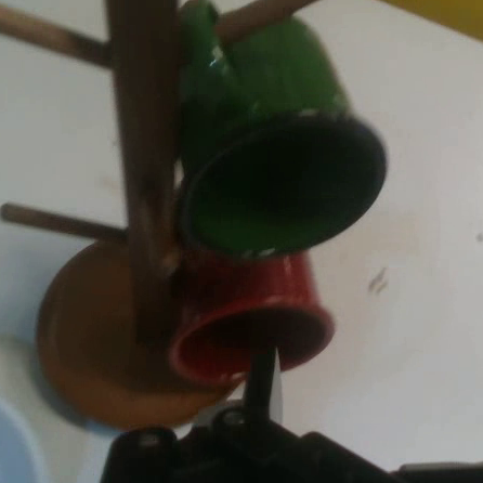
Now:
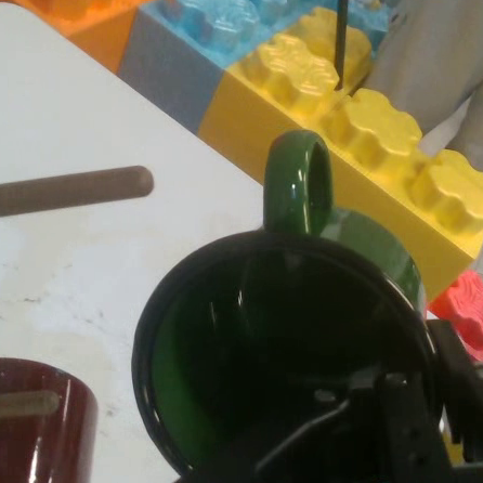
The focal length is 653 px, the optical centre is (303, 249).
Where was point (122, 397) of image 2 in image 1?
hidden
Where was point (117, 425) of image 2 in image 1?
hidden
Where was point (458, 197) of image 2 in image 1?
out of view
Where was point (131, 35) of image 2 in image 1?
out of view
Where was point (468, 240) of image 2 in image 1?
out of view
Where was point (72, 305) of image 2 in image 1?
hidden
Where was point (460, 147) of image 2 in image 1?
out of view
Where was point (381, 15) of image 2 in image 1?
out of view
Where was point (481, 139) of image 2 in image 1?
out of view
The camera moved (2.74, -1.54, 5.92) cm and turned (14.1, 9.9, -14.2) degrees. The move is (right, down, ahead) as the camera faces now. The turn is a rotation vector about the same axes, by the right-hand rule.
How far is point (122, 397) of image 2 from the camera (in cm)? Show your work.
Same point in image 1: hidden, so can't triangulate
Depth by eye: about 46.6 cm
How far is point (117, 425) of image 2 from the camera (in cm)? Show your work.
Same point in image 1: hidden, so can't triangulate
Depth by eye: about 45.3 cm
